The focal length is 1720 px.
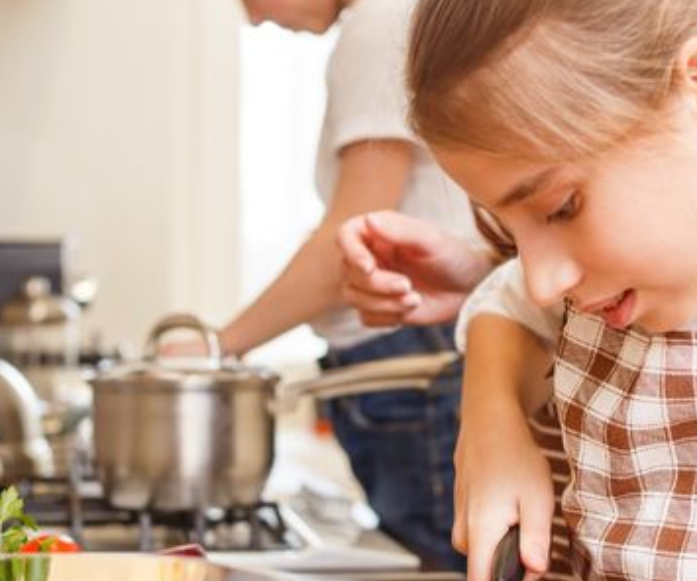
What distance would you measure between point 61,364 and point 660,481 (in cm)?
208

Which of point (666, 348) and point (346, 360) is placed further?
point (346, 360)

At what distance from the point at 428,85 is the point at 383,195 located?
92 centimetres

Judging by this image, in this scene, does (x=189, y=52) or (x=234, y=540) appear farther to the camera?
(x=189, y=52)

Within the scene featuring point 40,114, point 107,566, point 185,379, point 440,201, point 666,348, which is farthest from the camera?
point 40,114

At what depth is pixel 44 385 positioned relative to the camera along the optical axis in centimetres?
292

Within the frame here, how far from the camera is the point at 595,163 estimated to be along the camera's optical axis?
0.87 m

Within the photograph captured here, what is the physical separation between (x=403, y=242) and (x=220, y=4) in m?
2.59

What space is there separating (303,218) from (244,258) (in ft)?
0.78

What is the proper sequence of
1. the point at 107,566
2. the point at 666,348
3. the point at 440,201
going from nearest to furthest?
the point at 107,566 → the point at 666,348 → the point at 440,201

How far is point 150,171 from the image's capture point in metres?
3.72

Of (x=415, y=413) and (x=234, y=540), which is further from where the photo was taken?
(x=415, y=413)

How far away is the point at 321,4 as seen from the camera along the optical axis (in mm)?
1985

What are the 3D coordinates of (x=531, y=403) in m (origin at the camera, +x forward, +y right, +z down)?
(1.18, 0.13, 0.08)

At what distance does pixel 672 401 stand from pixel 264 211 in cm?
318

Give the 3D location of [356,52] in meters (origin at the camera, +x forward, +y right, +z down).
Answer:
(1.88, 0.01, -0.26)

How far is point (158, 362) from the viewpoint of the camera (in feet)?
5.36

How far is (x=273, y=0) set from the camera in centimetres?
199

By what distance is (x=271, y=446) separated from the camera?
5.43 feet

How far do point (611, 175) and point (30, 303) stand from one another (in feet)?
7.30

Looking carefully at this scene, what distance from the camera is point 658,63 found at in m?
0.89

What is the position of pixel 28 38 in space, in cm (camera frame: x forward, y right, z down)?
(368, -67, -53)

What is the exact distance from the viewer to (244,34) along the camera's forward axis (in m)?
3.93
